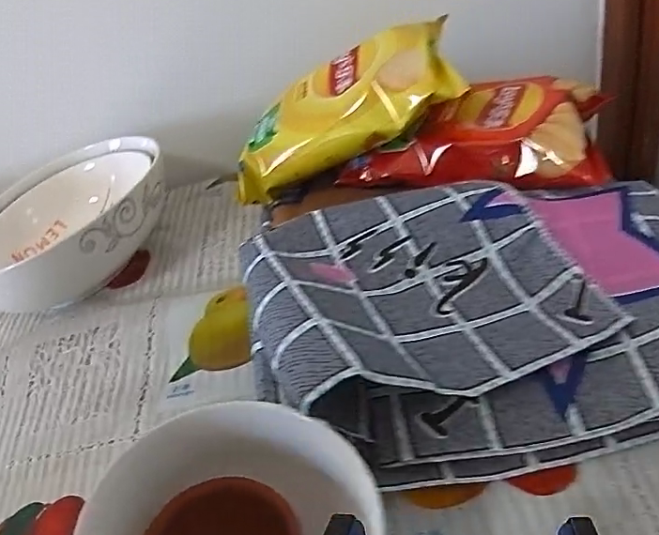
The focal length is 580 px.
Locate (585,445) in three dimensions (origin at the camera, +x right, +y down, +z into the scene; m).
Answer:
(0.115, 0.079, 0.234)

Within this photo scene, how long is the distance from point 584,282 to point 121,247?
313mm

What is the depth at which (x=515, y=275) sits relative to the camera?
0.30m

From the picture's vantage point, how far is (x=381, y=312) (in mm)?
291

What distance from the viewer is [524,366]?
0.25 m

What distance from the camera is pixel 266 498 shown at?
217 millimetres

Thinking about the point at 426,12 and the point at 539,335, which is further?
the point at 426,12

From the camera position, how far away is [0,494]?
0.30 meters

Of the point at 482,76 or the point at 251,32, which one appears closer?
the point at 251,32

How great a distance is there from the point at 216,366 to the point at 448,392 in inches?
6.26

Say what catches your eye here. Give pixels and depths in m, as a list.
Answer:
- folded grey checked cloth (506, 310): 0.289 m

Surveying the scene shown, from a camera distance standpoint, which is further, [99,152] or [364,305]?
[99,152]

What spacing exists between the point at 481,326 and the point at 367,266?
75mm

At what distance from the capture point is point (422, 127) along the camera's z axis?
1.394 ft

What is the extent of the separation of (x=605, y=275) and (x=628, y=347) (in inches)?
1.89

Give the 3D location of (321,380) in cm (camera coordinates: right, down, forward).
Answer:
(-0.3, 4.2, 21.3)

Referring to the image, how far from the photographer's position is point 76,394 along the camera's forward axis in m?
0.35

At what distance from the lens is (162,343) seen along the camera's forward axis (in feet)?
1.20
